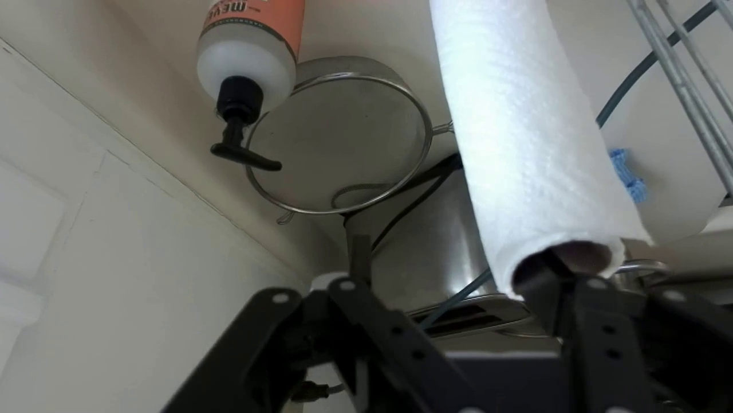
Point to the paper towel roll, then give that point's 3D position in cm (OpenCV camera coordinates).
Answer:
(527, 138), at (5.6, -2.5, 14.9)

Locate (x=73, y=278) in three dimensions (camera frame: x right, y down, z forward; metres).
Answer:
(-0.214, 0.050, 0.303)

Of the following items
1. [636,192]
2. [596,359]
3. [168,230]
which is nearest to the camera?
[596,359]

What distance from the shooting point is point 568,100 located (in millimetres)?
161

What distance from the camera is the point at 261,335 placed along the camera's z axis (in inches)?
3.91

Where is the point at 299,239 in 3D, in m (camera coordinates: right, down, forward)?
(-0.098, 0.042, 0.582)

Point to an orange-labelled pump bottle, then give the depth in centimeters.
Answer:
(246, 63), 25.8 centimeters

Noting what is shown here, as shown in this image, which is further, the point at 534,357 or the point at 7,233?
the point at 7,233

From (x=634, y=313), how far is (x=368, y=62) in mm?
310

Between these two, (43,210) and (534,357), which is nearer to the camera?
(534,357)

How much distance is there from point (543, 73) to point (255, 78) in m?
0.173

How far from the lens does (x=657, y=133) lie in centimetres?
49.8

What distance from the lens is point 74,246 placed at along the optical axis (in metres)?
0.307

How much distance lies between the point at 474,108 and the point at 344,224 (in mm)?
437

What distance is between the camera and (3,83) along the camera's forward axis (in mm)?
279

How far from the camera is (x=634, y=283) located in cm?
55.0

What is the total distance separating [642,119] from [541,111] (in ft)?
1.345

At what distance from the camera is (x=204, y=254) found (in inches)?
17.40

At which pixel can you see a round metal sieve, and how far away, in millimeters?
(337, 143), 476 millimeters

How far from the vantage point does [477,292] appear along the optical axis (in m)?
0.443

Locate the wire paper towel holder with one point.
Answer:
(685, 95)
